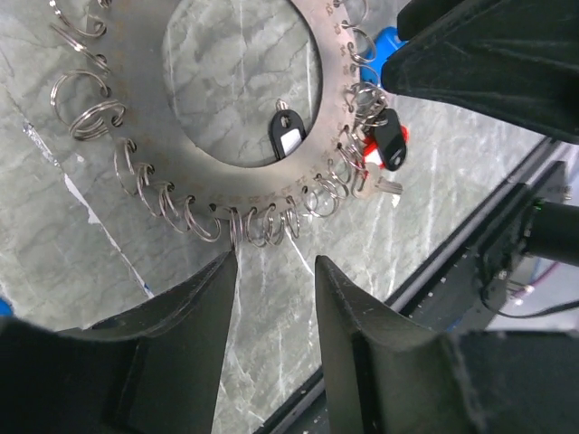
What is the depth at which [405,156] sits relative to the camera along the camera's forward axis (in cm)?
24.8

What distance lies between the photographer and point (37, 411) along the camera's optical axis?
0.128ft

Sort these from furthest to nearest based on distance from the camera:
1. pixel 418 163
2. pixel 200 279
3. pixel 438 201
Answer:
pixel 438 201 → pixel 418 163 → pixel 200 279

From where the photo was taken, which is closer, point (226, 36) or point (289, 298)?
point (226, 36)

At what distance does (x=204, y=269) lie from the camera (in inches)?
4.72

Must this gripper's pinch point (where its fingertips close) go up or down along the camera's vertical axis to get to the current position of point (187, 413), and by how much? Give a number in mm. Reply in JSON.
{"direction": "down", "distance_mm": 29}

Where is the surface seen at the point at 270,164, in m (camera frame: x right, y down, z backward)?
(-0.009, -0.030, -0.191)

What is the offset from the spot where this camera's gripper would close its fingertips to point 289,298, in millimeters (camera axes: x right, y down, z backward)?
(6, 32, -70)

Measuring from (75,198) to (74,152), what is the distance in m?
0.018

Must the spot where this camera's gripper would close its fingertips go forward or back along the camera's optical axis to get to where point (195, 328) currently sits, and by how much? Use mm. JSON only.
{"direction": "back", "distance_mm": 61}

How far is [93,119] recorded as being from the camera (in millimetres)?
139

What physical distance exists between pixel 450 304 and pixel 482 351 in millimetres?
347

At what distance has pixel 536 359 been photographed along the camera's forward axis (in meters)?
0.031

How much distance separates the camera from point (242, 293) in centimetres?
19.8

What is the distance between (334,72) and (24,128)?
0.152 meters

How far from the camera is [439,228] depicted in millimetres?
306

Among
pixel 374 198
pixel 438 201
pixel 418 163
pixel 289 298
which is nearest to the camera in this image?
pixel 289 298

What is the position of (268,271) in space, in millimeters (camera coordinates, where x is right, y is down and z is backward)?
(-12, 30, -205)

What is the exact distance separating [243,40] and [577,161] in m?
0.516

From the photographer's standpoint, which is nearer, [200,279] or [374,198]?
[200,279]

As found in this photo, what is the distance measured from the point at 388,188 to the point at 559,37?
148 mm

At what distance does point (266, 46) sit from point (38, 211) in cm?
12.6

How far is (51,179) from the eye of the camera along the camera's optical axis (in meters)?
0.134

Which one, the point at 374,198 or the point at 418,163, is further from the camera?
the point at 418,163

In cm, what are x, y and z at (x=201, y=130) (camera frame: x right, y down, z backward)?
(-4.1, -4.1, -16.5)

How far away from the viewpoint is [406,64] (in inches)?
5.33

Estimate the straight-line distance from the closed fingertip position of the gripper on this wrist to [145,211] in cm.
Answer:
6.2
